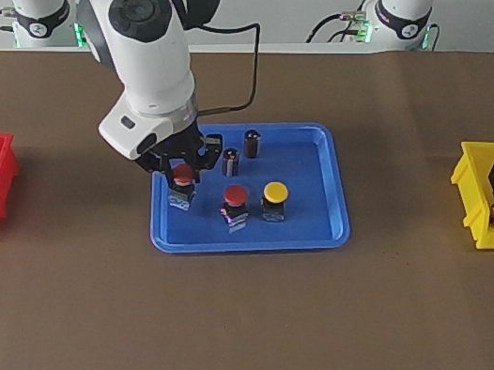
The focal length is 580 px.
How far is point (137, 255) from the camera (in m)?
0.96
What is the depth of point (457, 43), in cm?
210.9
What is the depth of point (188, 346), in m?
0.88
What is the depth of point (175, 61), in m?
0.65
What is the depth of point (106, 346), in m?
0.87
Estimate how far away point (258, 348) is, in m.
0.88
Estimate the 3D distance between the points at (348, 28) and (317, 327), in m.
0.83
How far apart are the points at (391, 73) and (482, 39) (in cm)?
110.6
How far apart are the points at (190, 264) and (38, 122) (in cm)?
42.7
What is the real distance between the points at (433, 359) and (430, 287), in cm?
11.8
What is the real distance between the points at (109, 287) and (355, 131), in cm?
55.1
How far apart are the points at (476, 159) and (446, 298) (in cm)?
25.0
